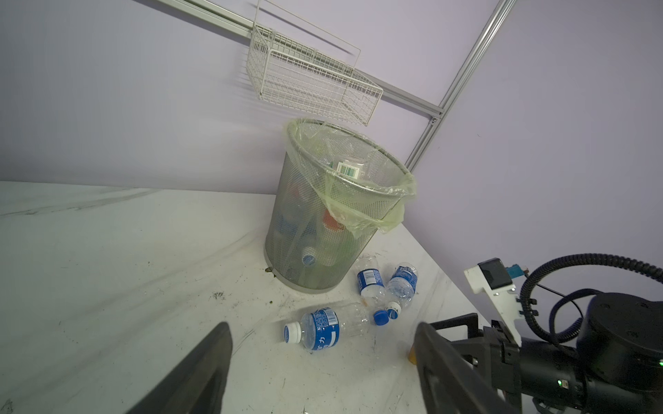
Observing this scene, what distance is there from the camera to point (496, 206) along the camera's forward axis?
727mm

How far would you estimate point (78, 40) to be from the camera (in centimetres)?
40.1

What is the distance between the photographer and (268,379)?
14.48 inches

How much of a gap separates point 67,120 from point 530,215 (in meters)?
1.12

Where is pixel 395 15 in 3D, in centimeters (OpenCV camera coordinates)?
(18.0, -45.2, 59.7)

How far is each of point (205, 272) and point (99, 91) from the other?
0.39m

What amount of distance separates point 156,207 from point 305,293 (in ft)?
1.27

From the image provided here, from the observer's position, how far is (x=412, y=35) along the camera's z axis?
0.65m

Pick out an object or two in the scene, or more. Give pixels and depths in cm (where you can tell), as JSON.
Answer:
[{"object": "topmost bottle", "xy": [350, 168]}, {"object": "bin", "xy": [304, 200], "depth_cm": 41.8}]

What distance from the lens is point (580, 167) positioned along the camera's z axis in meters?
0.58

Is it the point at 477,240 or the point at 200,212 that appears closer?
the point at 200,212

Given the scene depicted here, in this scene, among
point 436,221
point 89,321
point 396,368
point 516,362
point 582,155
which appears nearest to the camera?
point 516,362

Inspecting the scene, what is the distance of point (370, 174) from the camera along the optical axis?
1.678ft

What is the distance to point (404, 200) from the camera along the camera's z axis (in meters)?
0.41

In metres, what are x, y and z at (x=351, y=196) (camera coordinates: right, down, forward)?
(0.040, -0.010, 0.367)

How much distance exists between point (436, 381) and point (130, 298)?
1.555ft

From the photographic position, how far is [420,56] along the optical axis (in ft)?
2.31

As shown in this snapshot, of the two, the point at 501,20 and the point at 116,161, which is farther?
the point at 501,20
